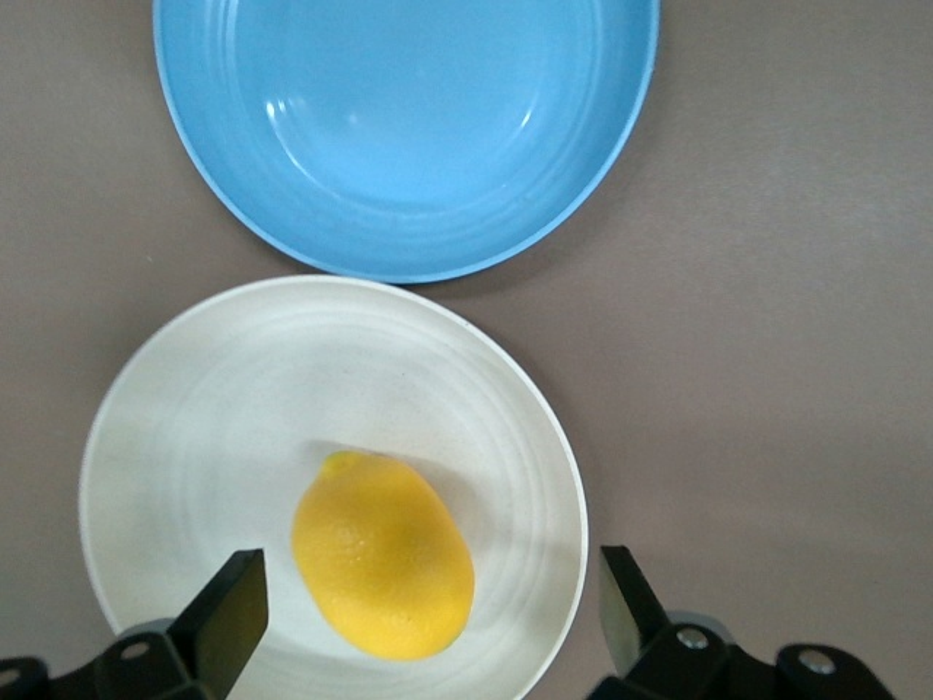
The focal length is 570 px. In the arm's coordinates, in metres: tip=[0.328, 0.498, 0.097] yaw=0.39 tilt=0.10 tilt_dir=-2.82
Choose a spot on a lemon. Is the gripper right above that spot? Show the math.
Lemon: at (381, 553)
Where the gripper would land: (464, 460)
Gap right in the image: about -0.026 m
Gap up in the image: about -0.019 m
Image right, in the arm's axes = (cos(yaw), sin(yaw)) = (cos(0.39), sin(0.39)) = (0.925, 0.380)
Image up, in the arm's axes = (-sin(yaw), cos(yaw)) = (-0.380, 0.925)
Move = gap right * image right + gap up * image up = -0.026 * (0.925, 0.380) + (-0.019) * (-0.380, 0.925) = (-0.017, -0.027) m
Target = tip + move = (0.328, 0.498) + (-0.017, -0.027) = (0.311, 0.471) m
Length of the move = sqrt((-0.017)^2 + (-0.027)^2) = 0.032 m
Lined up (within 0.02 m)? 0.032 >= 0.02, so no
